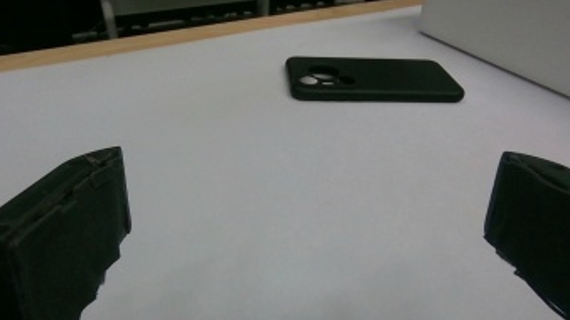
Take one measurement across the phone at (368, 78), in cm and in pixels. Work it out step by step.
Physical size: about 16.1 cm
Endpoints: (288, 78), (454, 80)
Size in pixels = sqrt((454 - 288)^2 + (80 - 78)^2) = 166 px
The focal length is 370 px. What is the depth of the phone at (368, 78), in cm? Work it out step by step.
Depth = focal length * physical size / size in pixels = 370 * 16.1 / 166 = 35.9 cm
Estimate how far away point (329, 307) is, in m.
0.17
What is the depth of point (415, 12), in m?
0.56
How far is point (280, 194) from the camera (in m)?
0.23
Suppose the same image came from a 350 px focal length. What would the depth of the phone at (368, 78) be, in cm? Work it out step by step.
Depth = focal length * physical size / size in pixels = 350 * 16.1 / 166 = 33.9 cm
